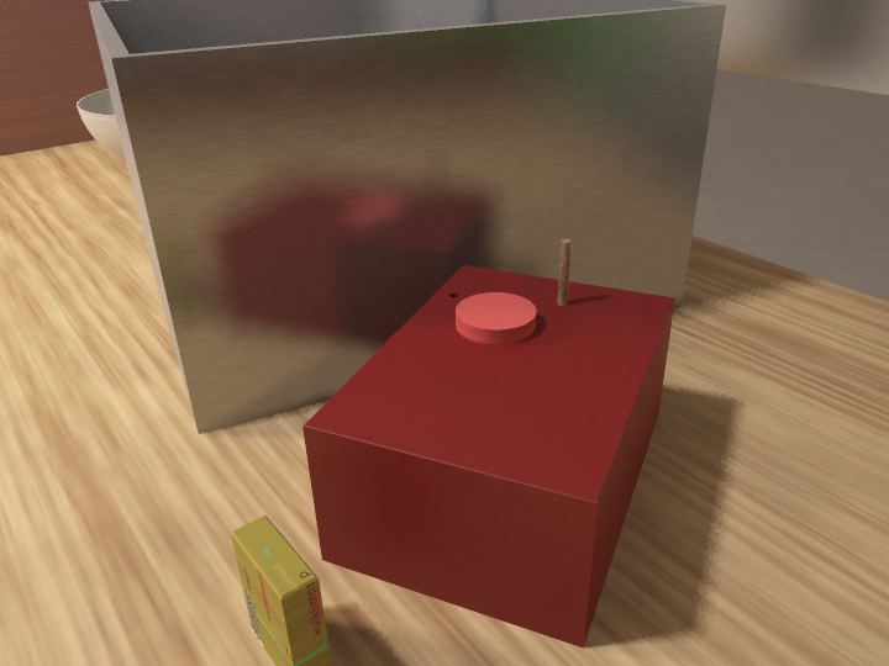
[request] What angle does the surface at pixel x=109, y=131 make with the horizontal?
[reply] Approximately 75 deg
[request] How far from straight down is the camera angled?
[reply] Approximately 61 deg
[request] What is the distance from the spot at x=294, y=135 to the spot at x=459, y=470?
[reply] Approximately 20 centimeters
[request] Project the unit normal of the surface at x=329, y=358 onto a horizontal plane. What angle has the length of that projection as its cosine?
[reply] Approximately 0 deg
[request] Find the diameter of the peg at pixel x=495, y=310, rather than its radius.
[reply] Approximately 4 centimeters
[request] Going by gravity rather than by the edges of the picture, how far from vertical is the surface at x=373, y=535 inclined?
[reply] Approximately 0 deg
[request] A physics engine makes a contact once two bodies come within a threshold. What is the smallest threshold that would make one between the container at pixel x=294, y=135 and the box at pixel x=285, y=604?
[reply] Approximately 15 centimeters
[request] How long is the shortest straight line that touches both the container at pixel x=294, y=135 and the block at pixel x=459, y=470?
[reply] Approximately 1 centimeter
